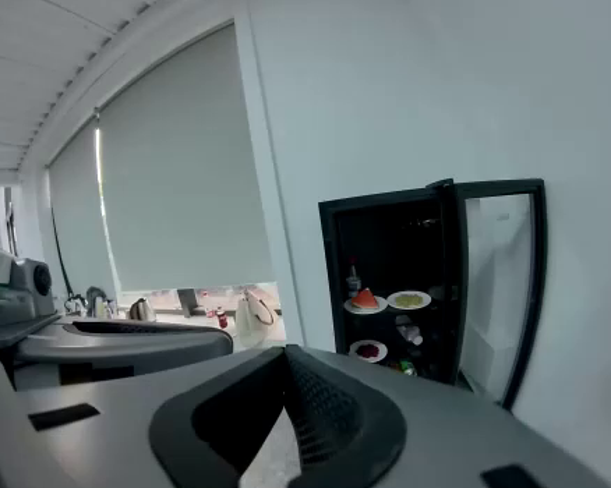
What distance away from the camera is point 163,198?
4.280 feet

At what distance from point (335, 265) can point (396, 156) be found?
24.30 inches

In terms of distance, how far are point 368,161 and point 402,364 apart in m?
0.94

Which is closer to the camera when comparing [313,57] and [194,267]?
[313,57]

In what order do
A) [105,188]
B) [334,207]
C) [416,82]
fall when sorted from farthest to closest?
[105,188] → [416,82] → [334,207]

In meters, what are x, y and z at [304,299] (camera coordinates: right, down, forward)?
(-0.002, 0.284, 1.069)

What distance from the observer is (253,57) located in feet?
3.05

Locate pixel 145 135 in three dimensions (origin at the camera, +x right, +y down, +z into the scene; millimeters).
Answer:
(-1249, -864, 1288)

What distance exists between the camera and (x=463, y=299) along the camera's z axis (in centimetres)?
51.8

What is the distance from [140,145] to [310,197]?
149.4 centimetres

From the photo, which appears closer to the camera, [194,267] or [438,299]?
[438,299]

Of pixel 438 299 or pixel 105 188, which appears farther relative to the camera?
pixel 105 188

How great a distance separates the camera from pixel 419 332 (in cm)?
77.2

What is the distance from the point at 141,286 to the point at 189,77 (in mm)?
1723

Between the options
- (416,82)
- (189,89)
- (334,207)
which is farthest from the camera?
(189,89)

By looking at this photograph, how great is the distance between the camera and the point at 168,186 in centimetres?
128.2

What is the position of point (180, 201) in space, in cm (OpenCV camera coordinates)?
(-84.4, -29.1, 127.2)

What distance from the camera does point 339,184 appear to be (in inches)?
37.61

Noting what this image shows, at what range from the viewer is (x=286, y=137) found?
975 mm

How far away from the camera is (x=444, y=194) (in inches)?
21.53

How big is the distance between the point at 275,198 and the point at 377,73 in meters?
0.80

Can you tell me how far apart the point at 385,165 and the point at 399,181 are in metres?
0.10

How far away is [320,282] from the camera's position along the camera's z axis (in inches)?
40.89
